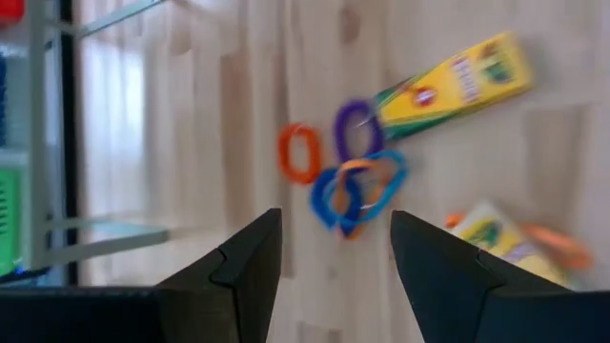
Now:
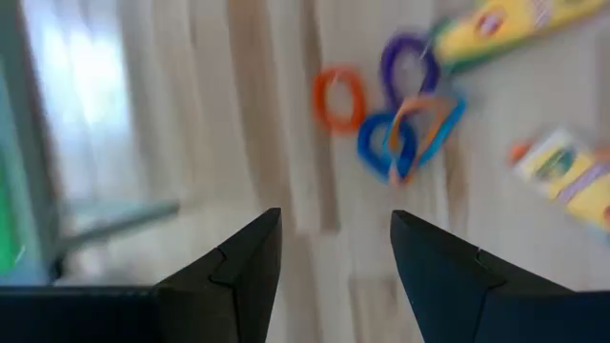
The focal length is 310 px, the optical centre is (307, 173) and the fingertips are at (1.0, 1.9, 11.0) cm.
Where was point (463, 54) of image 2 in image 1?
[401, 123]
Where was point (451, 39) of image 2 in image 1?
[391, 108]
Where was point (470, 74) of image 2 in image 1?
[412, 141]
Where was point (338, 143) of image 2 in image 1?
[296, 193]
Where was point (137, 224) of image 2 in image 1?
[136, 247]
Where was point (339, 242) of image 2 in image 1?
[294, 288]
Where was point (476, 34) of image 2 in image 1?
[412, 106]
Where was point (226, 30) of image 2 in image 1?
[218, 85]
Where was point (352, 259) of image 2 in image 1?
[302, 307]
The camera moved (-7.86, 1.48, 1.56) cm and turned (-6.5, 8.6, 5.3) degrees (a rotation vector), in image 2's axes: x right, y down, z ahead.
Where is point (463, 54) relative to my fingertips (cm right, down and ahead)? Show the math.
Same point in image 1: (401, 123)
Lens distortion: small
Corrected for the turn = (401, 123) rotated by (6.5, -8.6, -5.3) degrees = (347, 82)
Parallax in x = 347 − 463 = -116 px
Pixels from centre = 347 − 307 = 40 px
Depth = (focal length × move right − pixels from centre × move ahead) ÷ parallax = (310 × (-7.86) − 40 × 1.56) ÷ (-116) = (-2436.6 − 62.4) ÷ (-116) = -2499 ÷ (-116) = 21.5 cm
Right of the camera ≈ 11.0 cm
Down from the camera ≈ -8.4 cm
Offset = (right, down, depth) − fingertips = (11.0, -8.4, 21.5) − (1.0, 1.9, 11.0) = (10.0, -10.3, 10.5) cm
Would closing now pinch that exact spot? no
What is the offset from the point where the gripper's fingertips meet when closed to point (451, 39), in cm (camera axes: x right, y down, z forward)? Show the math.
Same point in image 1: (391, 108)
Lens distortion: small
Corrected for the turn = (391, 108) rotated by (6.5, -8.6, -5.3) degrees = (337, 67)
Parallax in x = 337 − 451 = -114 px
Pixels from centre = 337 − 307 = 30 px
Depth = (focal length × move right − pixels from centre × move ahead) ÷ parallax = (310 × (-7.86) − 30 × 1.56) ÷ (-114) = (-2436.6 − 46.8) ÷ (-114) = -2483.4 ÷ (-114) = 21.8 cm
Right of the camera ≈ 10.3 cm
Down from the camera ≈ -9.6 cm
Offset = (right, down, depth) − fingertips = (10.3, -9.6, 21.8) − (1.0, 1.9, 11.0) = (9.3, -11.5, 10.8) cm
Would closing now pinch that exact spot? no
